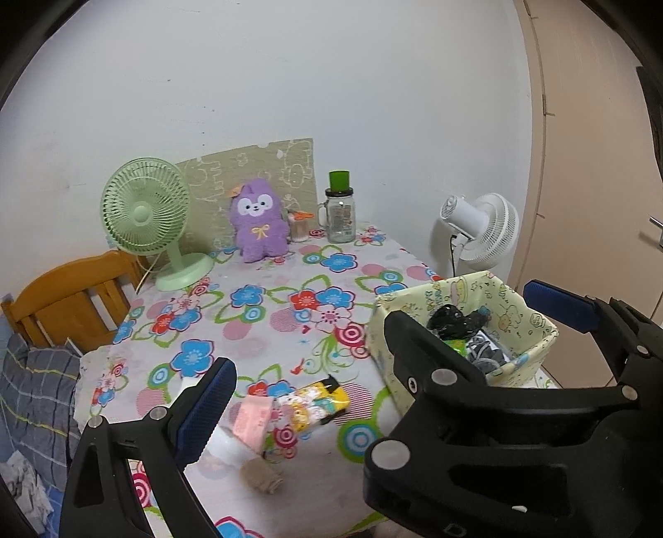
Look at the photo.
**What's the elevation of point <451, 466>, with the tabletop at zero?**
Around 0.220 meters.

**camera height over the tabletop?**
Around 0.275 meters.

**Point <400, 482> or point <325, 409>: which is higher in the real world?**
Point <400, 482>.

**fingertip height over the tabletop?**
Around 0.173 meters.

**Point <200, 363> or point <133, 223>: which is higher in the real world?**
Point <133, 223>.

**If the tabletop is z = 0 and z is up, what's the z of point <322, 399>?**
Around 0.024 meters.

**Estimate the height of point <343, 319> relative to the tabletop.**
Around 0.000 meters.

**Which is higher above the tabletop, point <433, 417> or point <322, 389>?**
Point <433, 417>.

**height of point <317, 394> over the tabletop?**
Around 0.022 meters.

